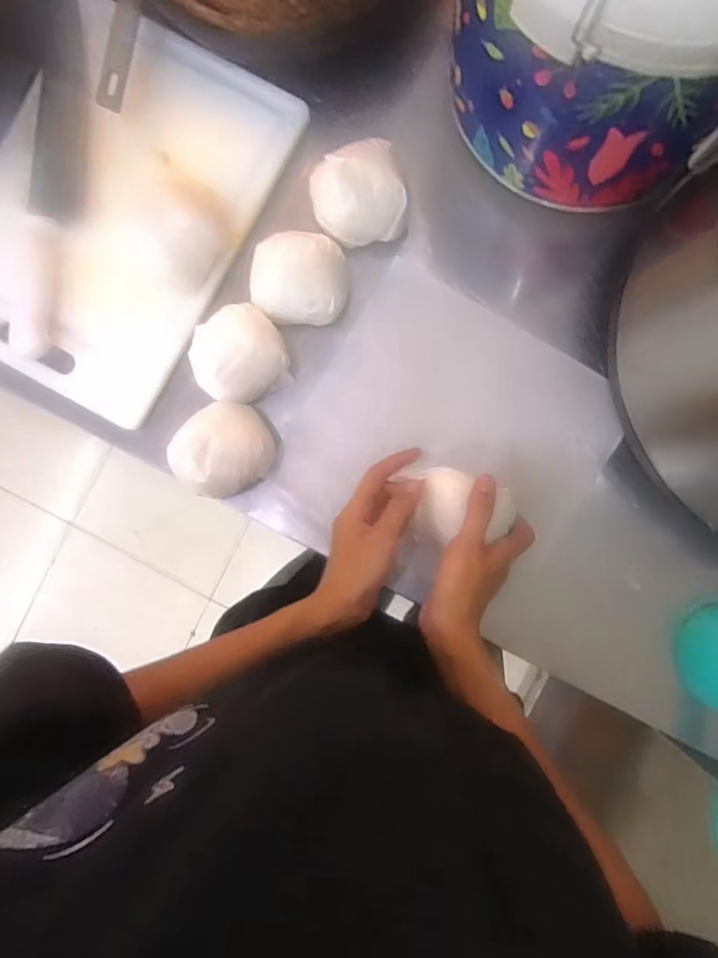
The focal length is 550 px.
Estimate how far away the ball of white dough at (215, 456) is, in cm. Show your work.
Edge pixels: (166, 450), (277, 450)
Actual span: about 9.9 cm
Span in the image = 277 - 166 = 111 px
Distance = focal length * actual span / span in the image = 550 * 9.9 / 111 = 49.1 cm
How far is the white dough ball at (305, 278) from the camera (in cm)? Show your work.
Edge pixels: (249, 278), (349, 278)
Actual span: about 9.2 cm
Span in the image = 349 - 249 = 100 px
Distance = focal length * actual span / span in the image = 550 * 9.2 / 100 = 50.6 cm
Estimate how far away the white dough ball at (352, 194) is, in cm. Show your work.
Edge pixels: (357, 141), (357, 249)
Actual span: about 9.7 cm
Span in the image = 249 - 141 = 108 px
Distance = focal length * actual span / span in the image = 550 * 9.7 / 108 = 49.4 cm
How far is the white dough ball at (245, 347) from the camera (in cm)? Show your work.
Edge pixels: (187, 353), (287, 353)
Actual span: about 9.0 cm
Span in the image = 287 - 187 = 100 px
Distance = focal length * actual span / span in the image = 550 * 9.0 / 100 = 49.5 cm
